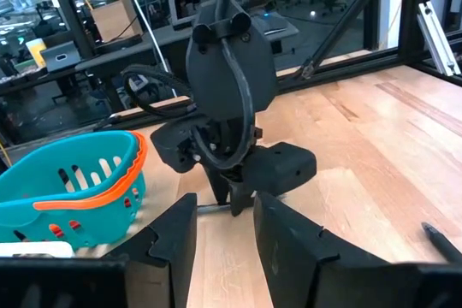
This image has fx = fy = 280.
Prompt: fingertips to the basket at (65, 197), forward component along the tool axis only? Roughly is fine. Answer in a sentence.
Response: The gripper's remaining advance to be level with the basket at (65, 197) is 0.16 m.

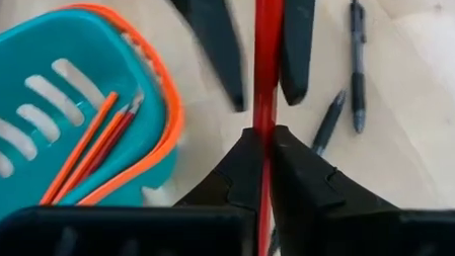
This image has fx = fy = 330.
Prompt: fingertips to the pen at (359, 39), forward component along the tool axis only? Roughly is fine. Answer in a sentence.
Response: The gripper's remaining advance to be level with the pen at (359, 39) is 0.20 m.

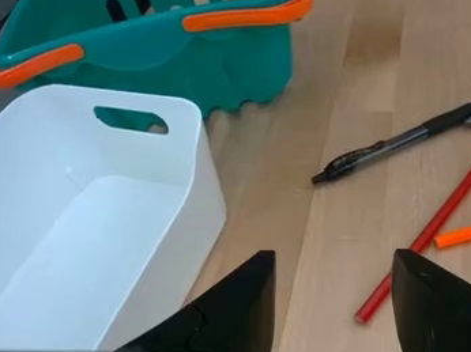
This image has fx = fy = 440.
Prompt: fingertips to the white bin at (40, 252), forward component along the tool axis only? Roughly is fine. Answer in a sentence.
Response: The gripper's remaining advance to be level with the white bin at (40, 252) is 0.17 m.

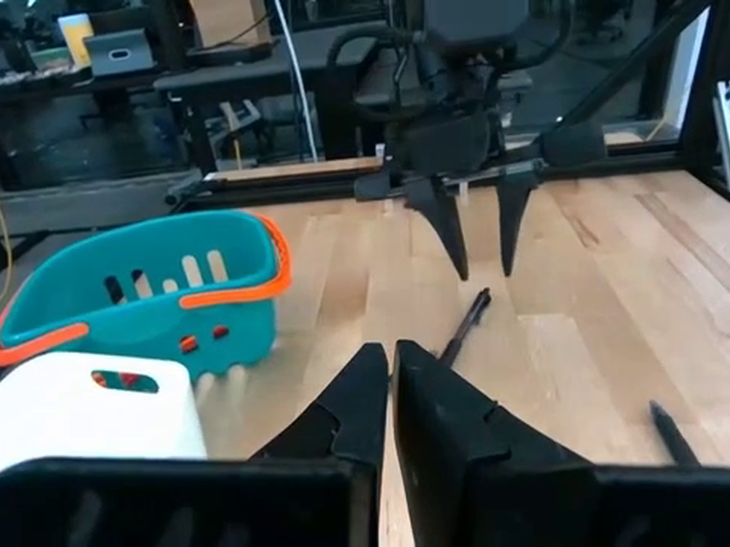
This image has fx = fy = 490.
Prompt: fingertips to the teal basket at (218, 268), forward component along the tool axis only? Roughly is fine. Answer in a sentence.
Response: The gripper's remaining advance to be level with the teal basket at (218, 268) is 0.39 m.

